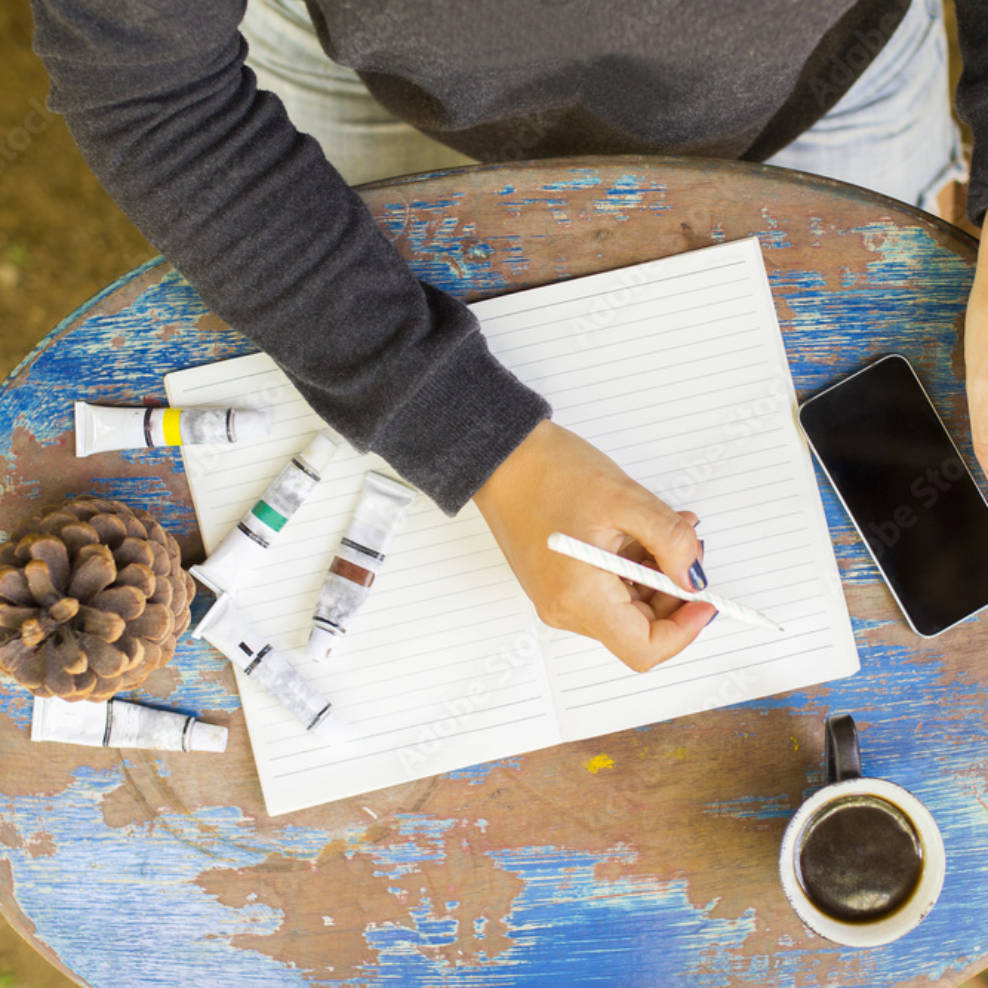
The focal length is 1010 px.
Quick check: the paint tube at x=122, y=726 wider than 5 centimetres?
A. No B. Yes

A

Any idea how wide the white pen at x=655, y=579 is?

0.7 centimetres

is the white coffee mug at x=849, y=791 thinner than 19 centimetres across
A. Yes B. No

A

Does the width of the open notebook at x=456, y=584 exceed 20 centimetres?
A. No B. Yes

B

I'm about to grab the smartphone at x=911, y=496. How wide is it?
A. 6.4 centimetres B. 12.6 centimetres

A

